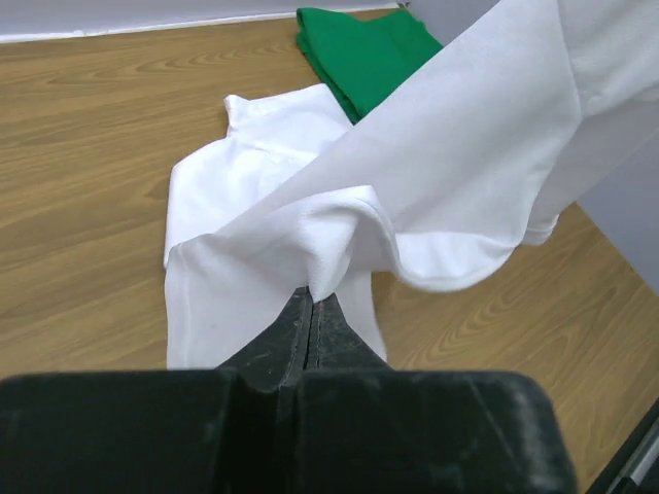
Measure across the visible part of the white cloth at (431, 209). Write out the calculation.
Physical size ≈ 9.2 cm
Opposite edges: (364, 119), (482, 277)
Size in the image = sqrt((482 - 364)^2 + (277 - 119)^2) = 197 px
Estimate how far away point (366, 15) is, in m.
0.676
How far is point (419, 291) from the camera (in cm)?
44.2
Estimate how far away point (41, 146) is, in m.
0.386
